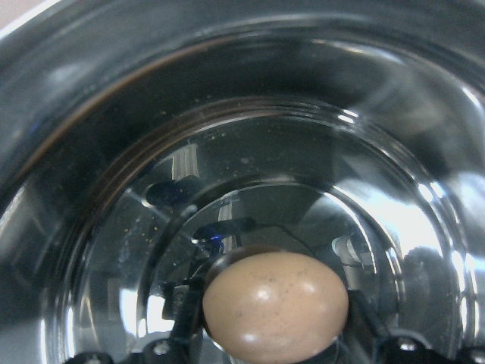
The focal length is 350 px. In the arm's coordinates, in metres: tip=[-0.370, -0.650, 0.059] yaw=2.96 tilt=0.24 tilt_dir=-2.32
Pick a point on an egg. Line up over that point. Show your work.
Egg: at (275, 307)
Where the gripper would land: (271, 309)
Offset right in the image: about -0.005 m
Offset up in the image: about 0.008 m
Image right, in the arm's axes = (cos(yaw), sin(yaw)) = (cos(2.96), sin(2.96)) = (-0.984, 0.181)
Image up, in the arm's axes = (-sin(yaw), cos(yaw)) = (-0.181, -0.984)
Move = offset right * image right + offset up * image up = -0.005 * (-0.984, 0.181) + 0.008 * (-0.181, -0.984) = (0.003, -0.009) m
Target = tip + move = (-0.370, -0.650) + (0.003, -0.009) = (-0.367, -0.659) m
Length of the move = sqrt(0.003^2 + (-0.009)^2) = 0.009 m
Already lined up (within 0.02 m)? 0.009 < 0.02, so yes
